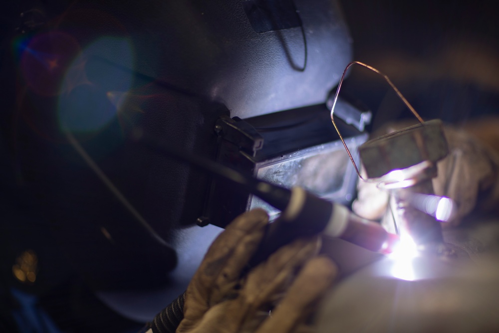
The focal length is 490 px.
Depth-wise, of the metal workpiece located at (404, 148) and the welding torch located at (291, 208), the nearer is the welding torch.
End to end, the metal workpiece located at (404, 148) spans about 6.9 cm.
